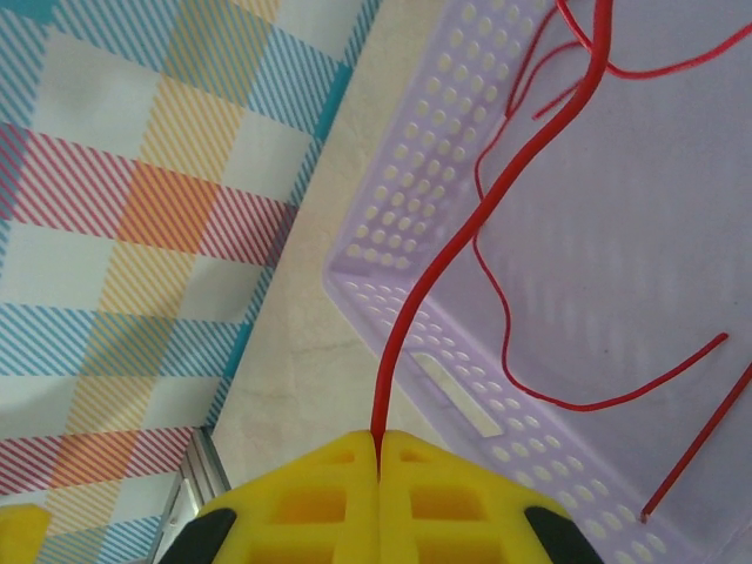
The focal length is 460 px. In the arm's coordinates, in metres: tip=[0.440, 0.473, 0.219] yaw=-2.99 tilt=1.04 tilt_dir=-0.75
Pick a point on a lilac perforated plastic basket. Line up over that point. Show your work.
Lilac perforated plastic basket: pixel (617, 246)
Where the gripper would land: (669, 431)
Offset right in the picture ≈ -0.007 m
Offset up in the picture ≈ 0.097 m
Picture right, in the arm's axes = (cos(yaw), sin(yaw)) = (cos(-2.99), sin(-2.99)) = (-0.989, -0.151)
Picture up, in the arm's axes = (-sin(yaw), cos(yaw)) = (0.151, -0.989)
Move = offset right × picture right + offset up × picture up = -0.007 × (-0.989, -0.151) + 0.097 × (0.151, -0.989) = (0.022, -0.095) m
New position = tip + move = (0.440, 0.473) + (0.022, -0.095) = (0.462, 0.378) m
Length of the move = √(0.022² + (-0.095)²) = 0.098 m
Lined up already (within 0.02 m)? 0.098 ≥ 0.02, so no
